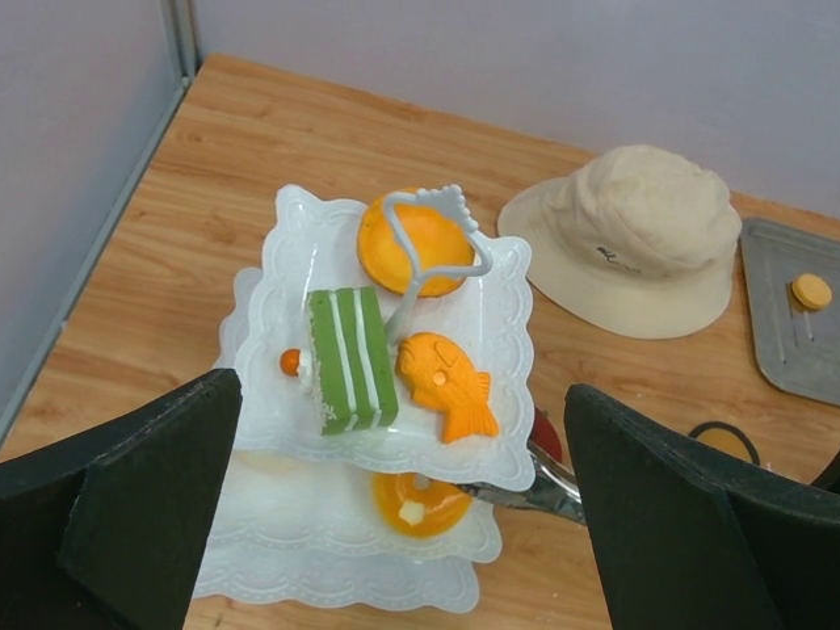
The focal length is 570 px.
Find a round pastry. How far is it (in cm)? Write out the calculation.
Position in the image: (423, 505)
Edges: (373, 493), (460, 519)
Size in pixels = √((460 - 373)² + (519 - 493)²) = 91 px
Actual size ≈ 5.7 cm
Depth = focal length × actual size / size in pixels = 570 × 5.7 / 91 = 35.7 cm
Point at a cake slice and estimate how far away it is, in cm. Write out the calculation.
Position in the image: (353, 366)
Edges: (340, 288), (360, 429)
Size in pixels = √((360 - 340)² + (429 - 288)²) = 142 px
Actual size ≈ 6.6 cm
Depth = focal length × actual size / size in pixels = 570 × 6.6 / 142 = 26.5 cm
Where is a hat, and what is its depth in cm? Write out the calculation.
Position in the image: (628, 226)
Edges: (542, 291), (730, 205)
Size in pixels = √((730 - 542)² + (291 - 205)²) = 207 px
Actual size ≈ 21.8 cm
Depth = focal length × actual size / size in pixels = 570 × 21.8 / 207 = 60.0 cm
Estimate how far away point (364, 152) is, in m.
0.696
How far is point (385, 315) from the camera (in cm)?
29.1
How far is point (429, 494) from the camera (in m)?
0.352
